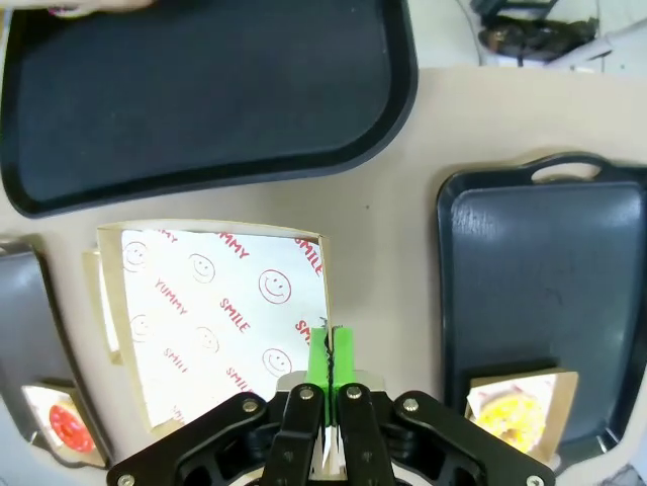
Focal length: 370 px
**Is the point at (445, 119) more distant from the camera than 60 centimetres? Yes or no?**
no

**Checking: how far is the point at (565, 305) from my camera right now, in cm?**
The distance from the camera to the point at (565, 305) is 33.7 centimetres.

**What's the depth to the point at (72, 324), in cm?**
The estimated depth of the point at (72, 324) from the camera is 41.8 centimetres.

**Tell me whether the point at (470, 47) is closer to the camera than the point at (431, 170). Yes or no?**
no

**what is distance of the point at (581, 205) to the camera
I need it in cm.**
Seen from the camera, the point at (581, 205) lies at a depth of 31.5 centimetres.

**I want to know how far the point at (511, 106) is from the camera. I need it in cm.**
The point at (511, 106) lies at roughly 30.8 centimetres from the camera.

